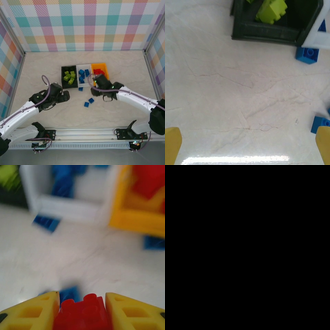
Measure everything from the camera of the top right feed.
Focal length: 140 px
the blue lego at pixel (x=307, y=55) width: 1.5 inches.
